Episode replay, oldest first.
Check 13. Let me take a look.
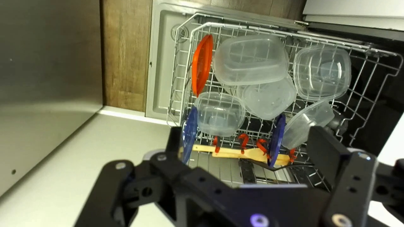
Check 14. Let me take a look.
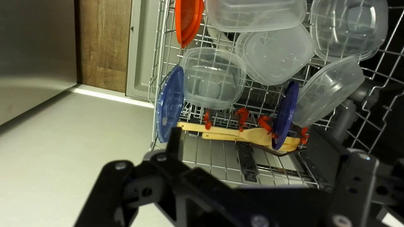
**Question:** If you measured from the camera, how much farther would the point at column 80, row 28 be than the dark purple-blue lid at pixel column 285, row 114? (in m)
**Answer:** 0.544 metres.

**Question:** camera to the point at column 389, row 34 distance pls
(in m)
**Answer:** 0.559 metres.

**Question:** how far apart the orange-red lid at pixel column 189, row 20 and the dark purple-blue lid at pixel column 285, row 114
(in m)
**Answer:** 0.319 metres.

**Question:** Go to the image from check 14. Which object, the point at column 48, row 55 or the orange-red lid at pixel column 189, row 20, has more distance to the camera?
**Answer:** The point at column 48, row 55.

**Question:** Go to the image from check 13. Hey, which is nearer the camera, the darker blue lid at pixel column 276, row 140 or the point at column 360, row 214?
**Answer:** The point at column 360, row 214.

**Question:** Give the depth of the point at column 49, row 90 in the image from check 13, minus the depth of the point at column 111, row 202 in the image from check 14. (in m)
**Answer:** 0.744 metres.

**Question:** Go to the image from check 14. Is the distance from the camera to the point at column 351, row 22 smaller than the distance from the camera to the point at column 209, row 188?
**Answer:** No.

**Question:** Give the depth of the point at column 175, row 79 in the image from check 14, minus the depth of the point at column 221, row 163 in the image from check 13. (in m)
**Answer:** -0.333 metres.

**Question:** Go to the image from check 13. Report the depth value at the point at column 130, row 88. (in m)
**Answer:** 1.353 metres.

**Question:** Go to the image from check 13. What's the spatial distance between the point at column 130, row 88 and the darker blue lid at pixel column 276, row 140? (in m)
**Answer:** 0.939 metres.

